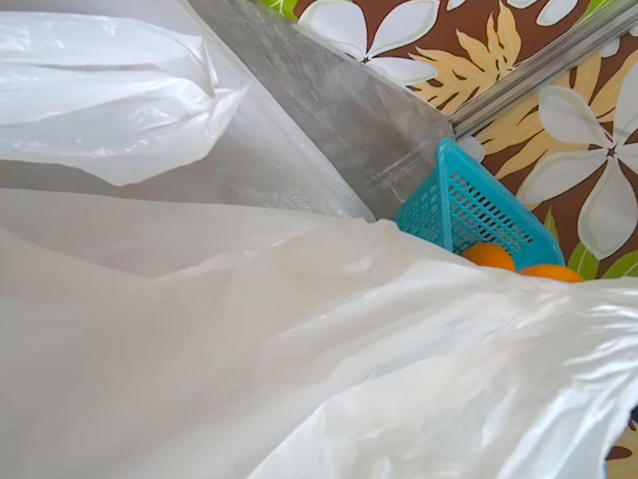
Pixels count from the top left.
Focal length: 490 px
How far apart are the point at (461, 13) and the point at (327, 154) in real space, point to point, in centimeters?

My estimate is 27 centimeters.

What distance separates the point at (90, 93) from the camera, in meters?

It's about 0.18 meters away.

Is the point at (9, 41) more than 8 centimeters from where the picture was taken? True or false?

True.

